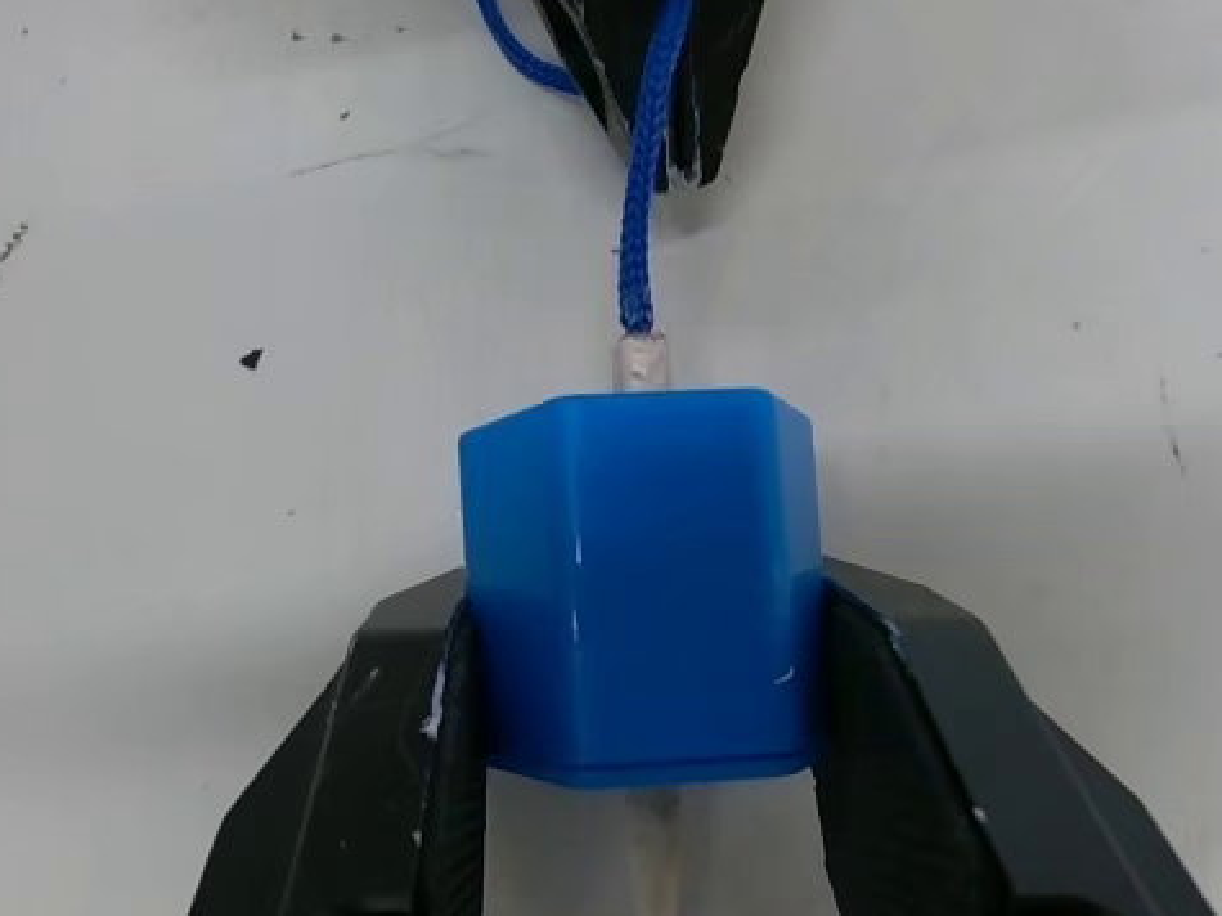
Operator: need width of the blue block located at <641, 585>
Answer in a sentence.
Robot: The true width of the blue block located at <641, 585> is 3.0 cm.
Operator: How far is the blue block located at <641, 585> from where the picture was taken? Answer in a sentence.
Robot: The blue block located at <641, 585> sits 8.0 cm from the camera.
